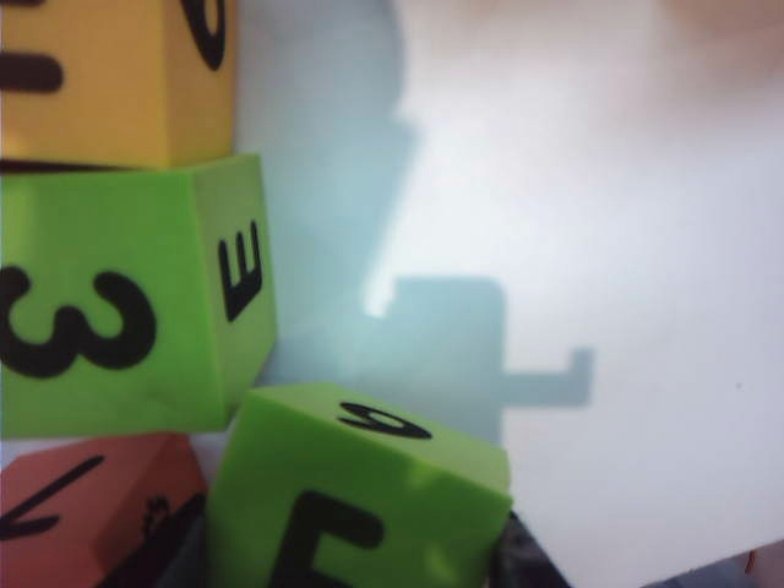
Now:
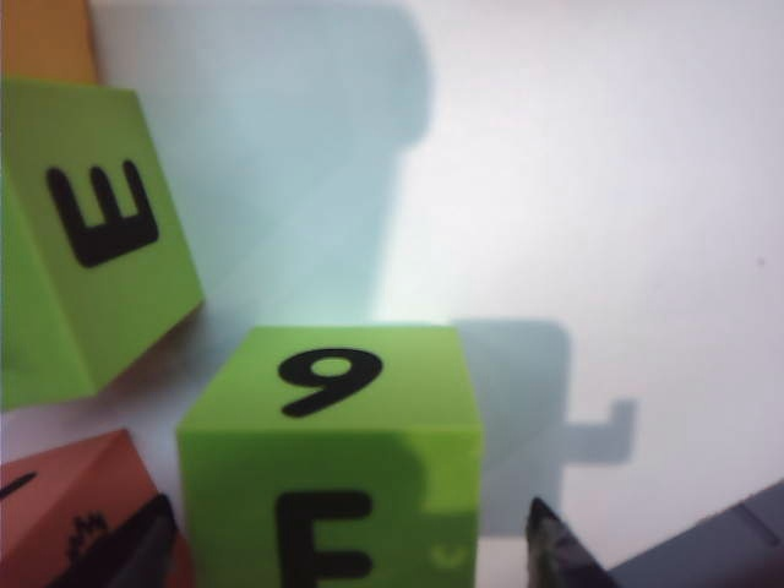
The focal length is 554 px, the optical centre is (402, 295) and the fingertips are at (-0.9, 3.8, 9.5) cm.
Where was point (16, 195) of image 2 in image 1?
[205, 265]
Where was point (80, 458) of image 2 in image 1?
[149, 447]
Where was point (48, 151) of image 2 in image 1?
[219, 224]
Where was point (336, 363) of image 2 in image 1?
[390, 420]
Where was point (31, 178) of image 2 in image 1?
[210, 250]
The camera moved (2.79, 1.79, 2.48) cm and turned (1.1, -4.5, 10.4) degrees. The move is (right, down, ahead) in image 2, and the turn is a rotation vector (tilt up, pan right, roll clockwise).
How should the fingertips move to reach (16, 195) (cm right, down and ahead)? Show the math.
Match in image 1: (205, 265)
Lens distortion: small
Corrected for the turn = (205, 265) rotated by (-1.1, 4.5, -10.4) degrees = (251, 307)
Shift in x = 251 − 16 = 235 px
Pixels from centre = 251 − 402 = -151 px
Depth = (focal length × move right − pixels from centre × move ahead) ÷ shift = (554 × 2.79 − (-151) × 2.48) ÷ 235 = (1545.66 − (-374.48)) ÷ 235 = 1920.14 ÷ 235 = 8.2 cm
Right of the camera = (x − centre x) × depth ÷ focal length = (16 − 402) × 8.2 ÷ 554 = -5.7 cm
Down from the camera = (y − centre y) × depth ÷ focal length = (195 − 295) × 8.2 ÷ 554 = -1.5 cm
Offset = (right, down, depth) − fingertips = (-5.7, -1.5, 8.2) − (-0.9, 3.8, 9.5) = (-4.8, -5.3, -1.3) cm
Is that point where the fingertips would close? no
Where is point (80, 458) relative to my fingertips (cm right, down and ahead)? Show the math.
Match in image 1: (149, 447)
Lens distortion: small
Corrected for the turn = (149, 447) rotated by (-1.1, 4.5, -10.4) degrees = (230, 492)
Shift in x = 230 − 80 = 150 px
Pixels from centre = 230 − 402 = -172 px
Depth = (focal length × move right − pixels from centre × move ahead) ÷ shift = (554 × 2.79 − (-172) × 2.48) ÷ 150 = (1545.66 − (-426.56)) ÷ 150 = 1972.22 ÷ 150 = 13.1 cm
Right of the camera = (x − centre x) × depth ÷ focal length = (80 − 402) × 13.1 ÷ 554 = -7.6 cm
Down from the camera = (y − centre y) × depth ÷ focal length = (458 − 295) × 13.1 ÷ 554 = 3.9 cm
Offset = (right, down, depth) − fingertips = (-7.6, 3.9, 13.1) − (-0.9, 3.8, 9.5) = (-6.7, 0.1, 3.6) cm
Is that point where the fingertips would close? no
